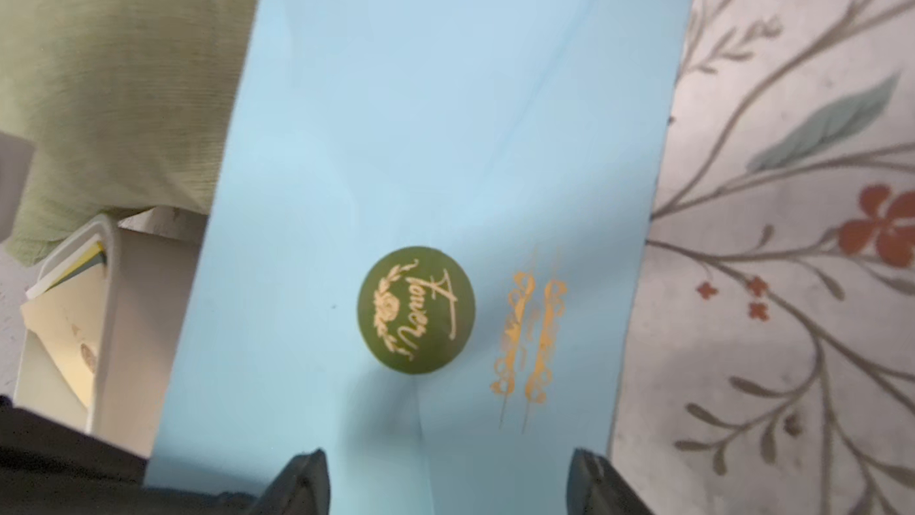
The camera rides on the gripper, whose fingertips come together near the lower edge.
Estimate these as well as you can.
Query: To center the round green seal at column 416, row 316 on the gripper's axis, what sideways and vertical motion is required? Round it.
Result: left 1 centimetre; up 2 centimetres
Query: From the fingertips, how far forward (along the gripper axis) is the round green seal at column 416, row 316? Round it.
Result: 3 centimetres
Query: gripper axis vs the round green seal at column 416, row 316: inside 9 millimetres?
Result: nope
